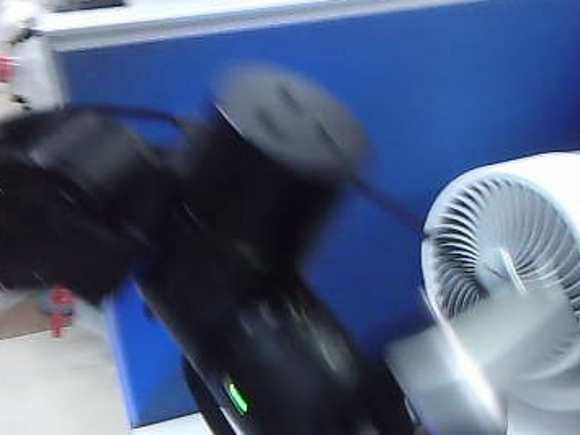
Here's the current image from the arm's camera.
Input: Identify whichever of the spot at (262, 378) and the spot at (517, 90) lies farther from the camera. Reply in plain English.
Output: The farther one is the spot at (517, 90).
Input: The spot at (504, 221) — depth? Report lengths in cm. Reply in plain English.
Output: Approximately 66.2 centimeters.
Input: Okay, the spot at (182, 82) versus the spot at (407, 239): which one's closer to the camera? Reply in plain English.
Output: Pretty sure it's the spot at (182, 82).
